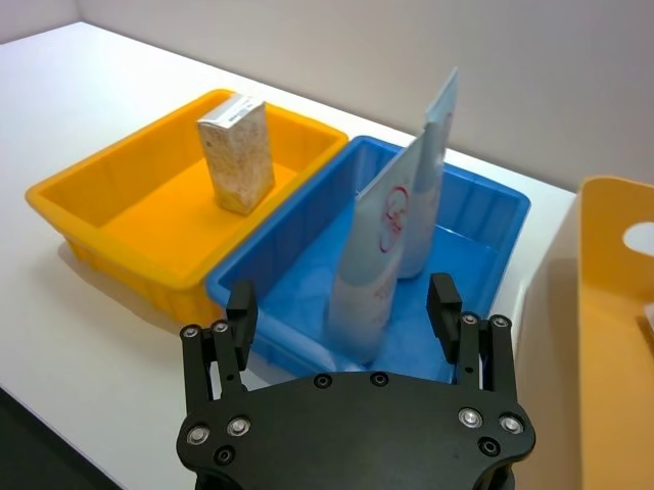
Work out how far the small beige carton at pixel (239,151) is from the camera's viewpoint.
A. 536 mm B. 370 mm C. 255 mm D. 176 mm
B
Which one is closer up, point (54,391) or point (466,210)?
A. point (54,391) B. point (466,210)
A
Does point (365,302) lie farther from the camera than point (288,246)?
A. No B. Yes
A
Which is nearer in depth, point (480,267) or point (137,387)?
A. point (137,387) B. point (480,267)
A
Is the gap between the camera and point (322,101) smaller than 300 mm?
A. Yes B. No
B
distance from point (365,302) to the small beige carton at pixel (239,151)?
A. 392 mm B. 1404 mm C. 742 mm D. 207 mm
D
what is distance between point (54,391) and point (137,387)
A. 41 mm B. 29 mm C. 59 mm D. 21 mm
C
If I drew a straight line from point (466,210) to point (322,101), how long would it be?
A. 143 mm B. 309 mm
B
